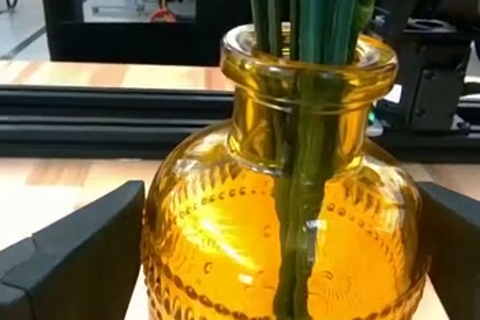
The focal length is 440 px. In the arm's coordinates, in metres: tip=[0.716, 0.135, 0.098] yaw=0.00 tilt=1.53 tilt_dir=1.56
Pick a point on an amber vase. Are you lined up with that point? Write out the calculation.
Amber vase: at (281, 230)
Spot straight below the gripper: below the picture
Offset right in the picture ≈ -0.004 m
Offset up in the picture ≈ -0.028 m (as if seen from straight overhead; perspective puts the point's pixel above the landing spot)
Picture right, in the arm's axes = (cos(yaw), sin(yaw)) = (cos(0.00), sin(0.00)) = (1.000, 0.000)
Picture up, in the arm's axes = (-sin(yaw), cos(yaw)) = (0.000, 1.000)
Move = offset right × picture right + offset up × picture up = -0.004 × (1.000, 0.000) + (-0.028) × (0.000, 1.000) = (-0.004, -0.028) m
Goal = tip + move = (0.716, 0.135) + (-0.004, -0.028) = (0.712, 0.107) m
Length of the move = √((-0.004)² + (-0.028)²) = 0.028 m
Lined up (within 0.02 m)? 0.028 ≥ 0.02, so no
